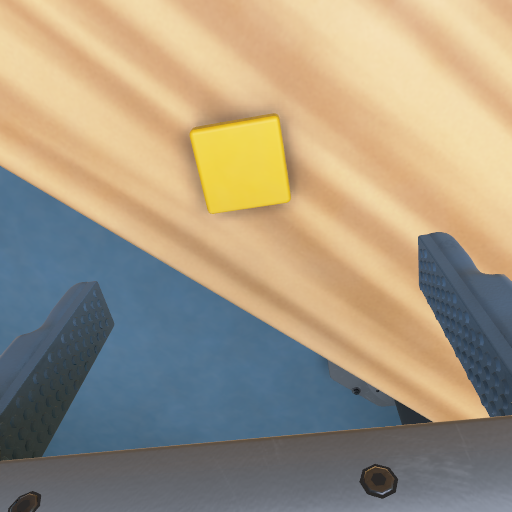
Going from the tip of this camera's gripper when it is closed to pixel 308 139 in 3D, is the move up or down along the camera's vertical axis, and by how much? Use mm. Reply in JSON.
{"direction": "up", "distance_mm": 75}

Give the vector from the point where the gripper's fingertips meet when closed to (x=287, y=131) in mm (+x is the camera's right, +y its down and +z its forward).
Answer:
(18, -79, 91)

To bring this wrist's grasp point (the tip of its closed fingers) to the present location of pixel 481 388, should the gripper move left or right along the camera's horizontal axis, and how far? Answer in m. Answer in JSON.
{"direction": "right", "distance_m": 0.053}

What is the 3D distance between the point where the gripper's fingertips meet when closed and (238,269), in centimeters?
13.5

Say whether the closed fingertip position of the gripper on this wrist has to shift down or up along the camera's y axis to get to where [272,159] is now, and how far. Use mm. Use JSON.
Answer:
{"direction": "up", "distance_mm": 63}

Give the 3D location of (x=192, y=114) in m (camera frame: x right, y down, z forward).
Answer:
(-0.035, -0.079, 0.244)

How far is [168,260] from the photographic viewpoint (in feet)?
0.94

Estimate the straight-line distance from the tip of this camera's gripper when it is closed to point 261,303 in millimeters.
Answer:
148

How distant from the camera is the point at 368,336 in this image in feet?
1.01

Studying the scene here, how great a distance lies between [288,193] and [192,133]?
6.3cm

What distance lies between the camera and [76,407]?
1404 millimetres

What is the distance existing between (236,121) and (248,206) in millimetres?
48

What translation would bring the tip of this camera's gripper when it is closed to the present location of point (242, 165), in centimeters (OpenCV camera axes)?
(-0.7, -6.0, 8.9)

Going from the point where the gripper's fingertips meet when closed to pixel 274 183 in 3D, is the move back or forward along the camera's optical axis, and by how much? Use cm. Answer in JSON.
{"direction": "forward", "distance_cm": 9.3}

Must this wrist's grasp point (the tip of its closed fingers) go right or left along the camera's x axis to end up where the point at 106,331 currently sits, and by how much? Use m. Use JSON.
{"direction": "left", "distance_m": 0.053}

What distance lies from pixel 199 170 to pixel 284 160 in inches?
1.89

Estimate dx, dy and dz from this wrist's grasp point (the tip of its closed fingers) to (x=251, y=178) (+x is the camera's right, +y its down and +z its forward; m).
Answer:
(-0.002, -0.053, 0.093)

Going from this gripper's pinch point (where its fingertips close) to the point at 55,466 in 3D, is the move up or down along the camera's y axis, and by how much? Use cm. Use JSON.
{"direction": "down", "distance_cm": 2.4}

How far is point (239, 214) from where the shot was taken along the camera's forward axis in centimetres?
27.0

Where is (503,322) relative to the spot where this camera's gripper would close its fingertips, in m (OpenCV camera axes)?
(0.055, 0.005, -0.057)
